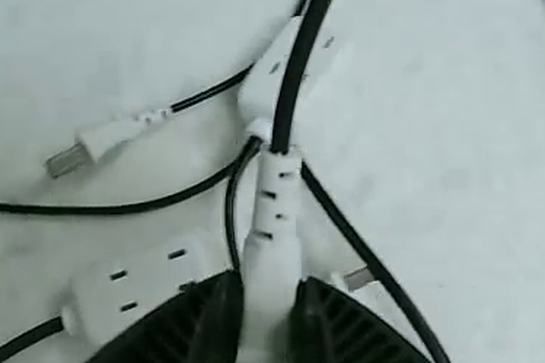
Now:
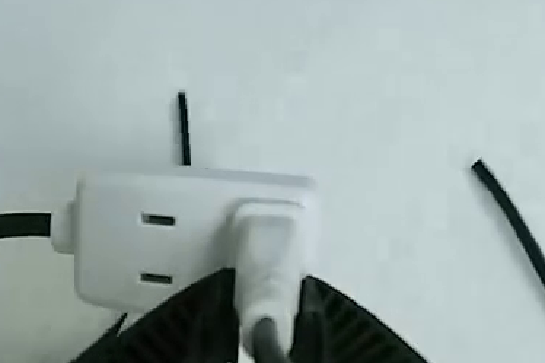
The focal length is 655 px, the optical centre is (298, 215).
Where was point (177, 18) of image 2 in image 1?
out of view
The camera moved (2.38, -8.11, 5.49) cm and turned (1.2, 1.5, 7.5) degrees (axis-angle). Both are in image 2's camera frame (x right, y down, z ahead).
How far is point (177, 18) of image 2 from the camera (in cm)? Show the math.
Match in image 1: out of view, so can't triangulate
Estimated depth ≈ 26.4 cm
